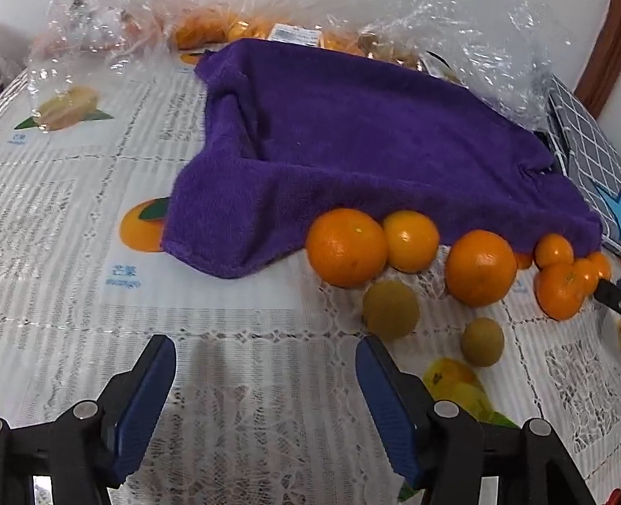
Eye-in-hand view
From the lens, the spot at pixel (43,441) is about 54 millimetres away.
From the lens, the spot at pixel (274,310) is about 157 millimetres away.
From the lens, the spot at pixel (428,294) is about 189 millimetres away.
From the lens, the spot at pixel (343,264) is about 159 millimetres away.
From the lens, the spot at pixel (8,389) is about 96 millimetres away.
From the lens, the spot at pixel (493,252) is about 168 millimetres away.
